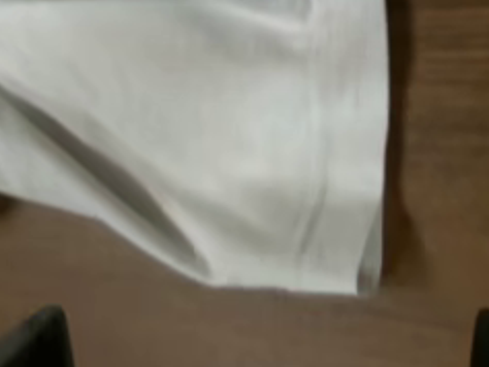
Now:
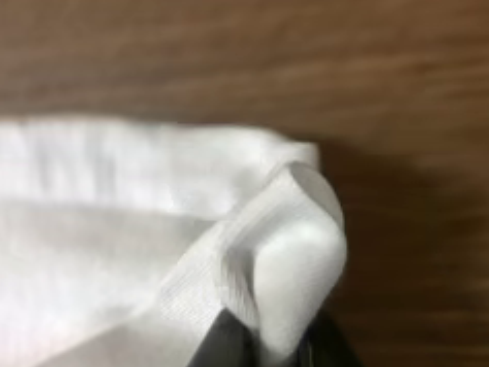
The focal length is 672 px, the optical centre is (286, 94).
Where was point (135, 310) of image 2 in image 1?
out of view
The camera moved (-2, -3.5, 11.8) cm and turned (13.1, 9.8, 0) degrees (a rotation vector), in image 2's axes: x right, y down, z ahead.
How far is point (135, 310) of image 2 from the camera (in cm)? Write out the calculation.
In image 1: out of view, so can't triangulate
Estimated depth: about 12.2 cm
